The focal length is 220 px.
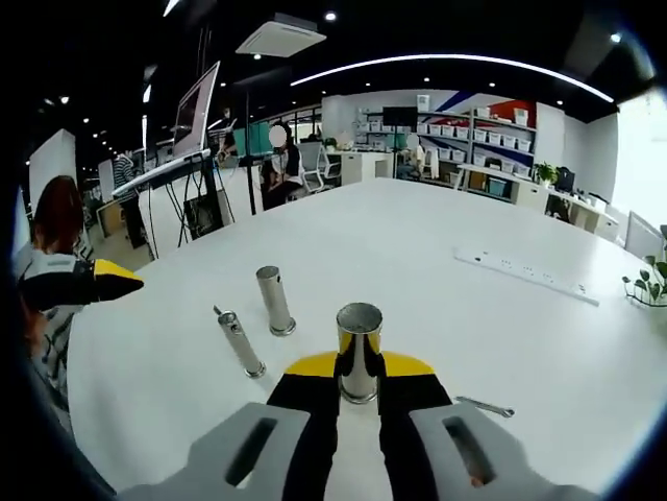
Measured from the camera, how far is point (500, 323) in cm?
18.9

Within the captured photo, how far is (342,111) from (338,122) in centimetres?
36.2

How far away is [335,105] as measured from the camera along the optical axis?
4945 millimetres

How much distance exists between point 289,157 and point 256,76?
38.89 inches

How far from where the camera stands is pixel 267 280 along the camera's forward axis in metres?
0.16

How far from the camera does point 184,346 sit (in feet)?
0.53

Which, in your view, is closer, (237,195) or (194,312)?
(194,312)

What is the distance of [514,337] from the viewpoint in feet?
0.55

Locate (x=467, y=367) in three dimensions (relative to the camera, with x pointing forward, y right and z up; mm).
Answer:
(150, 102, -96)

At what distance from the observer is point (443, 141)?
4228 millimetres

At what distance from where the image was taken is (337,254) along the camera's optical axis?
0.33 meters

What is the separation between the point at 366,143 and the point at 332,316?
19.055ft

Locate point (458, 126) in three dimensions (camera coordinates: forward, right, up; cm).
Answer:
(388.9, 248.8, 288.1)

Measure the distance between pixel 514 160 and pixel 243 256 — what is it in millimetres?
5141

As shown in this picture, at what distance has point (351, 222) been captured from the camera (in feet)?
1.45

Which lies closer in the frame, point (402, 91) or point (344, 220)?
point (344, 220)

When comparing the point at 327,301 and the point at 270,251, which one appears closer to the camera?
the point at 327,301
